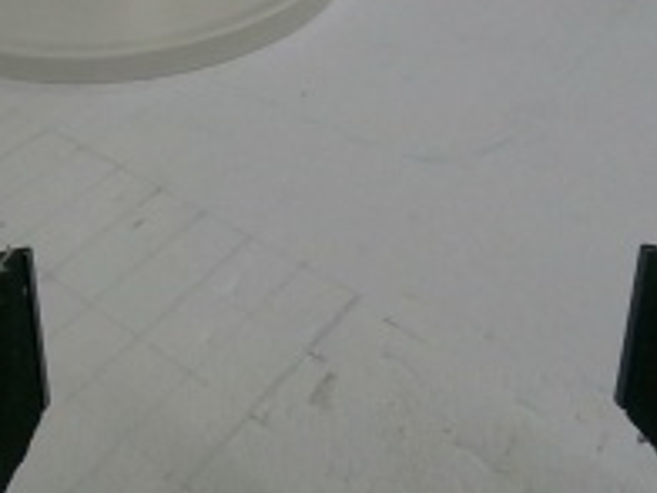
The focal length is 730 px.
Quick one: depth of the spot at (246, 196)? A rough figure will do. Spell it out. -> Twenty-three centimetres.
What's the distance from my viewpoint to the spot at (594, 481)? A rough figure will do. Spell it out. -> Seventeen centimetres.
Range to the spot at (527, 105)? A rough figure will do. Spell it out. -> Twenty-seven centimetres.
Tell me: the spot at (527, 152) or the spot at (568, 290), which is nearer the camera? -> The spot at (568, 290).
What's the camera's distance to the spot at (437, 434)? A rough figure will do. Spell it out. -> Seventeen centimetres.
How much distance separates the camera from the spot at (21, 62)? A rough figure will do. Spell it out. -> Twenty-eight centimetres.
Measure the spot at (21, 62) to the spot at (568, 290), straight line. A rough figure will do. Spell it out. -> Twenty-two centimetres.
